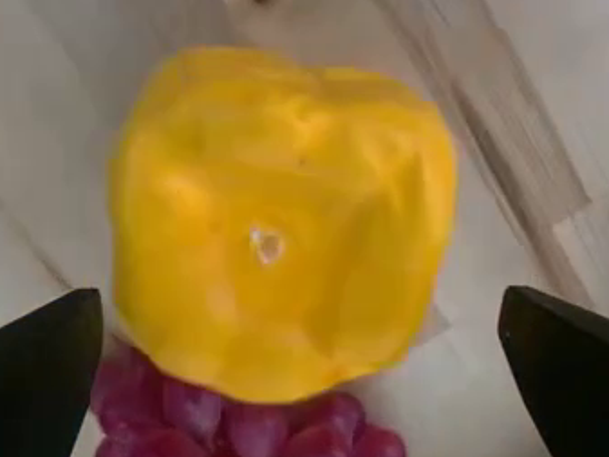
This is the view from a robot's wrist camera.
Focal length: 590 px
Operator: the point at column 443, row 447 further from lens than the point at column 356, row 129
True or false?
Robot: True.
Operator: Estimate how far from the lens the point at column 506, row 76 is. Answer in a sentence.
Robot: Seen from the camera, the point at column 506, row 76 lies at a depth of 6.8 in.
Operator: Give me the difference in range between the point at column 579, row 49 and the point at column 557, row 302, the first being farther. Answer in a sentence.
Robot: Taking the point at column 557, row 302 as the reference, the point at column 579, row 49 is farther away by 2.7 in.
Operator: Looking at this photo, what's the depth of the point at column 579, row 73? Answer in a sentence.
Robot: The distance between the lens and the point at column 579, row 73 is 6.8 in.
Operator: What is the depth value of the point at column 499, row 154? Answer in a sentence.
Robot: The scene depth at the point at column 499, row 154 is 7.1 in.
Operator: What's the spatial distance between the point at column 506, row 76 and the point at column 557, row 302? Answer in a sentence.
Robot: The straight-line distance between the point at column 506, row 76 and the point at column 557, row 302 is 3.6 in.
